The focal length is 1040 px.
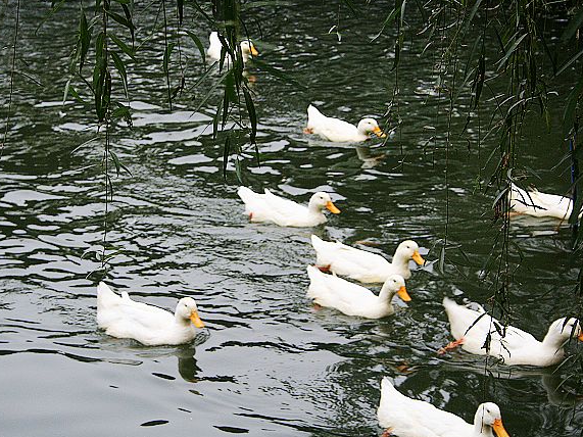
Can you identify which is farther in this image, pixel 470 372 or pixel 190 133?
pixel 190 133

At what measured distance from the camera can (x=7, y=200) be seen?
8.31 m

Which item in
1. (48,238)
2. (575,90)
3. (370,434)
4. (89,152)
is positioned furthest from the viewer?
(89,152)

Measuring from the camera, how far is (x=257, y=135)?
931cm

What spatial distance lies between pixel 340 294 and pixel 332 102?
4.49 metres

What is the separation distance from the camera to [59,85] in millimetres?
11384

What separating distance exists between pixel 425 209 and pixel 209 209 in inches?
66.8

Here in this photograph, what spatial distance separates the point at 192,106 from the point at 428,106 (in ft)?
7.95

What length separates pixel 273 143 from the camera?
968cm

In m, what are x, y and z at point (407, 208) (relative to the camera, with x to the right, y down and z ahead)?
(0.92, -0.08, 8.17)

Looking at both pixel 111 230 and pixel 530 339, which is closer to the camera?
pixel 530 339

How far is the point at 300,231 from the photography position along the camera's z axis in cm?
803

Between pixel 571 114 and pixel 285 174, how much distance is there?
6564 millimetres

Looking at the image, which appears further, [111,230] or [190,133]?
[190,133]

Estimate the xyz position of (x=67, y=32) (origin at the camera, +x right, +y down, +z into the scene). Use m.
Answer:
(-3.00, -2.50, 13.82)

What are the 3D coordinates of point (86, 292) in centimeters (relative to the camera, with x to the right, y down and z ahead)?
(-136, 49, 685)

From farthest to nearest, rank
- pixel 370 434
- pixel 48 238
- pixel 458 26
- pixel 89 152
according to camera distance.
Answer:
1. pixel 89 152
2. pixel 48 238
3. pixel 370 434
4. pixel 458 26

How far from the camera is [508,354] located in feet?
18.1

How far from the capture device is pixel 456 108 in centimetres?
1031

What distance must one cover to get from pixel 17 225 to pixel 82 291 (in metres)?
1.30

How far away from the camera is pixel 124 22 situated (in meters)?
2.67

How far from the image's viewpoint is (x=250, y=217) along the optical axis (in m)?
8.09

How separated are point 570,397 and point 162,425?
2.18 metres
